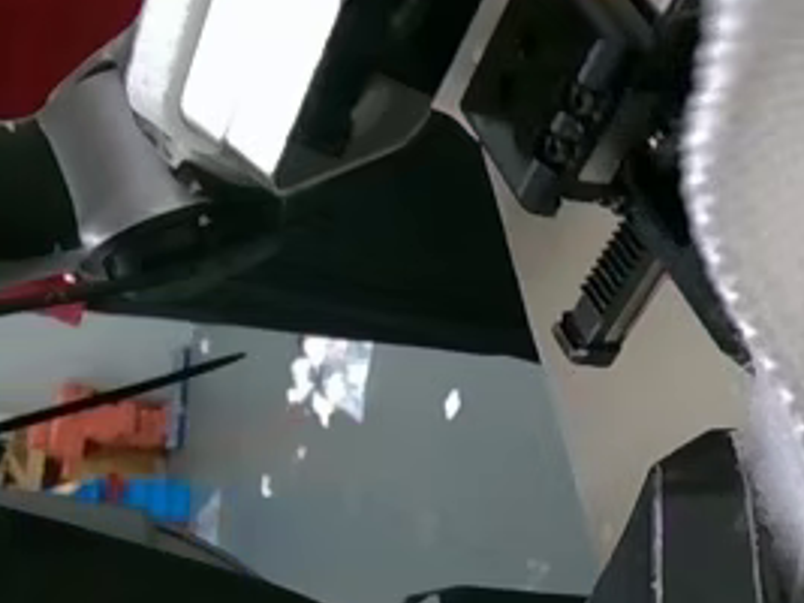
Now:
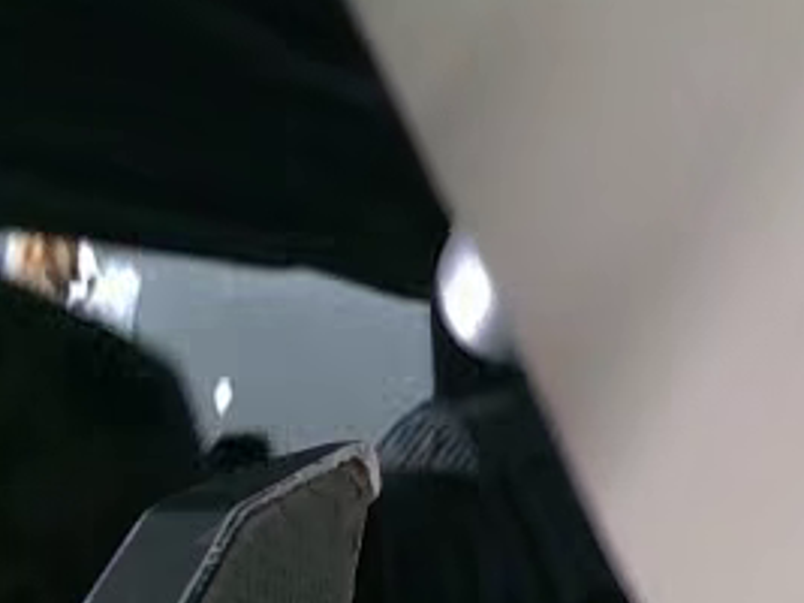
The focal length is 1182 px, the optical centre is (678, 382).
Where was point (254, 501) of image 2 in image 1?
on the gripper
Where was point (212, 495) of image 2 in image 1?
on the gripper
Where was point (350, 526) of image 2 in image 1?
on the gripper
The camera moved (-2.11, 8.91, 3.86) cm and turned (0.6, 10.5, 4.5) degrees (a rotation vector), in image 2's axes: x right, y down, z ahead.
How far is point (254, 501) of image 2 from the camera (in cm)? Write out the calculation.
Match in image 1: it moves with the camera, so can't triangulate
Estimated depth: about 8.0 cm
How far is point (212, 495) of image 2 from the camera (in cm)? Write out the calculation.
Match in image 1: it moves with the camera, so can't triangulate
Estimated depth: about 8.2 cm
